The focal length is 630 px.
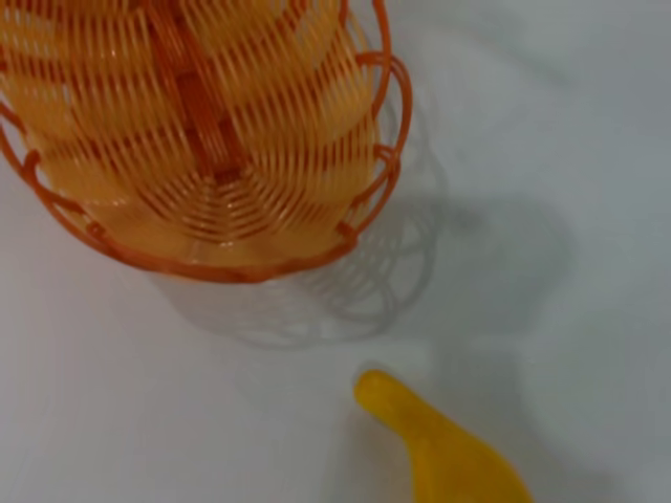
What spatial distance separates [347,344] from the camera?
0.215 meters

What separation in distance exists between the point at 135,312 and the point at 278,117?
83 mm

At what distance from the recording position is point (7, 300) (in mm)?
207

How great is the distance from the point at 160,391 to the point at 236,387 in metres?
0.024

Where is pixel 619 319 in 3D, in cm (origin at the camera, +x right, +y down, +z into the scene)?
(9.9, 2.4, 23.0)

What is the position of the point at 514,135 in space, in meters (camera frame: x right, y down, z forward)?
(0.067, -0.046, 0.249)

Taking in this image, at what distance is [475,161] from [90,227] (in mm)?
141

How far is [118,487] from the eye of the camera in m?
0.193

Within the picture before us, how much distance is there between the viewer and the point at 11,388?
0.650 ft

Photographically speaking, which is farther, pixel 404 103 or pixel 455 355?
pixel 404 103

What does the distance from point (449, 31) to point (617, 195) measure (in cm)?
9.3

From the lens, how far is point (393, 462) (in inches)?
8.05

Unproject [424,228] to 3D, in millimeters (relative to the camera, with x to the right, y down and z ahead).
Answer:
(30, -9, 232)

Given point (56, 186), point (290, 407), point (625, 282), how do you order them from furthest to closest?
point (625, 282) > point (290, 407) > point (56, 186)

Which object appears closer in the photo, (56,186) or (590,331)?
(56,186)

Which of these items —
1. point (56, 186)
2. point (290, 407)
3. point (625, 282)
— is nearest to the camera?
point (56, 186)

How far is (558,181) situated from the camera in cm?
24.5

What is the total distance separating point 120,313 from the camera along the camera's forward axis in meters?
0.209

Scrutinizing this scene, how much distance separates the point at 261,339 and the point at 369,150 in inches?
2.83

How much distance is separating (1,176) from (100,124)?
0.041m

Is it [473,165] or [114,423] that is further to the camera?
[473,165]

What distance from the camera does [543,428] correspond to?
0.214m

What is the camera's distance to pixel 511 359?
0.721ft
